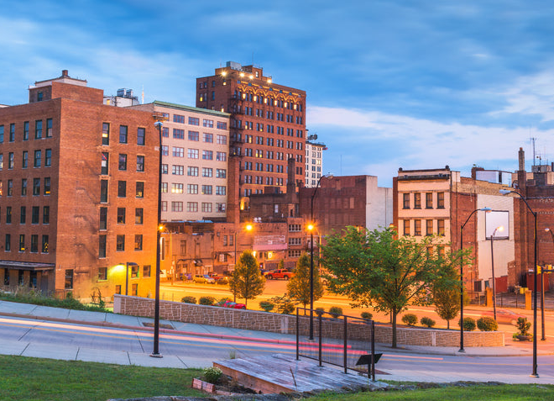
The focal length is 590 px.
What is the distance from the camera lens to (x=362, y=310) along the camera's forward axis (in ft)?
194

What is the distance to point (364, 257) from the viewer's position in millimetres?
40309

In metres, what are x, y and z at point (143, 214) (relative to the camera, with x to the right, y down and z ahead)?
(-16.11, 1.67, 73.37)

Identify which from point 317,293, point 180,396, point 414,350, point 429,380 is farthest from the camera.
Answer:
point 317,293

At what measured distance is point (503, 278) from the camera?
7711 cm

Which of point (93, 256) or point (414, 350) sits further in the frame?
point (93, 256)

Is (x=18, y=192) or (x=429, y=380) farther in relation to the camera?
(x=18, y=192)

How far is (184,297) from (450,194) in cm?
3299

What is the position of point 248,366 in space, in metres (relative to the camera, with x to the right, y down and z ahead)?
(-0.93, 5.51, 20.16)

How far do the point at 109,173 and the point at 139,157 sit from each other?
4895 mm

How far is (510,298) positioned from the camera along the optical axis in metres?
70.9

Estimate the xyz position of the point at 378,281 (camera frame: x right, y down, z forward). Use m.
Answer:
(7.00, 5.50, 40.51)

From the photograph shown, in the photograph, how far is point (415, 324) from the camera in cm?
4885

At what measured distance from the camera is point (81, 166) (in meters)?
66.4

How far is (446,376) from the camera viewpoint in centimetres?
2941

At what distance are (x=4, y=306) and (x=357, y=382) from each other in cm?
2489

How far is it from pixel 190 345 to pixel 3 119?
5039cm

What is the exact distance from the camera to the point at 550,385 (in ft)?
86.3

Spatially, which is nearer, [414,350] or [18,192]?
[414,350]

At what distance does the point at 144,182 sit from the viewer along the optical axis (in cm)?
7359

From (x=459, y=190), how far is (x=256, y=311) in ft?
128

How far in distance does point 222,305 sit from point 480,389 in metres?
28.9

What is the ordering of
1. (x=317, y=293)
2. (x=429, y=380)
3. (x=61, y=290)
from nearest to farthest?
(x=429, y=380)
(x=317, y=293)
(x=61, y=290)
